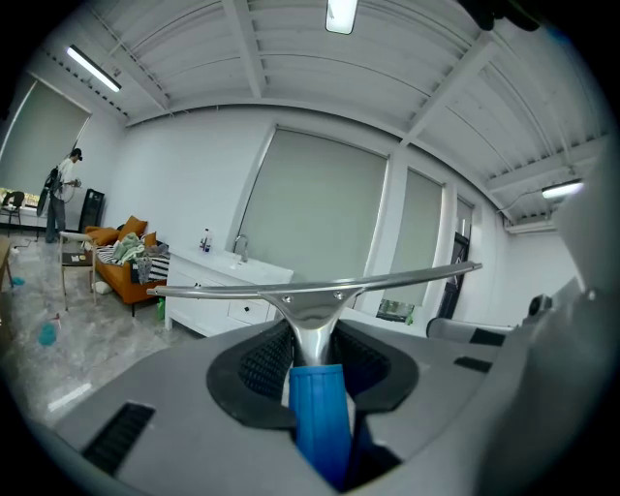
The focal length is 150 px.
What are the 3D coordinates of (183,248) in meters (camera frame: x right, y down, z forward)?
(-1.519, 0.015, 1.448)

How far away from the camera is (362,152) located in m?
1.729

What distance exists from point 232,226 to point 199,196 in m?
0.610

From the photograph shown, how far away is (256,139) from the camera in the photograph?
150.1 centimetres

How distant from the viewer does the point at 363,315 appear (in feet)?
4.805

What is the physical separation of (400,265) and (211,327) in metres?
2.157

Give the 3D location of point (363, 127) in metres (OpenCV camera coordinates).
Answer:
(0.716, -1.585, 1.546)

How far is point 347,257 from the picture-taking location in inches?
66.98

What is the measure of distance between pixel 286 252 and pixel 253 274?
0.717 metres

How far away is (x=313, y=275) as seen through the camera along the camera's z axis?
5.522ft

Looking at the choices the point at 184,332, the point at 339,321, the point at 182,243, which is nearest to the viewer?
the point at 339,321

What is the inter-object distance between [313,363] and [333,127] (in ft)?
7.225

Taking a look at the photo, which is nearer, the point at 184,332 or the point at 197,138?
the point at 184,332

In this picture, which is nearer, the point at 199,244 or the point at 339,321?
the point at 339,321

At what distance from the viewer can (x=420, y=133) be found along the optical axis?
52.50 inches

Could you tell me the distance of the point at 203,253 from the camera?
1.238 m

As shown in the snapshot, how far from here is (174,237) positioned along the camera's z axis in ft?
4.745

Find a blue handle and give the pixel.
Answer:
[322,420]

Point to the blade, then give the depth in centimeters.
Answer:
(310,286), 12.1 centimeters

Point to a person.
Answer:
(59, 194)
